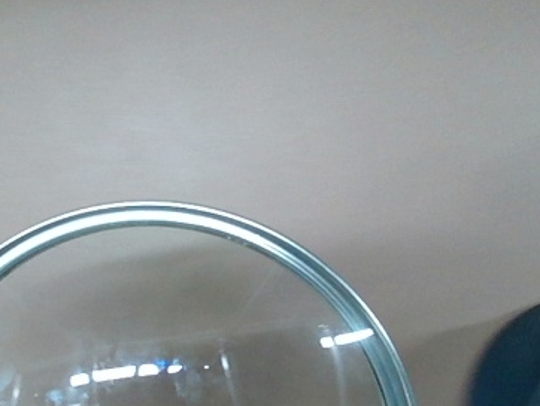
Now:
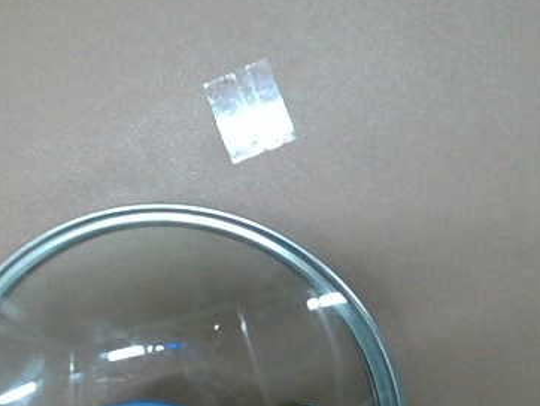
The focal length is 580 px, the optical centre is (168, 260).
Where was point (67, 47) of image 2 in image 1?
out of view
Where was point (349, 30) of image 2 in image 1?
out of view
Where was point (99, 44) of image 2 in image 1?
out of view
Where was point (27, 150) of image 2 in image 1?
out of view
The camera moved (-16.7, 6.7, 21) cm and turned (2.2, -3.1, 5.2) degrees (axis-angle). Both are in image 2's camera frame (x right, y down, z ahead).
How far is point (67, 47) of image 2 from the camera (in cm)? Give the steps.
Same point in image 1: out of view, so can't triangulate
Estimated depth ≈ 20.6 cm
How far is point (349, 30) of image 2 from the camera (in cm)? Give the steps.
Same point in image 1: out of view, so can't triangulate
Estimated depth ≈ 19.9 cm
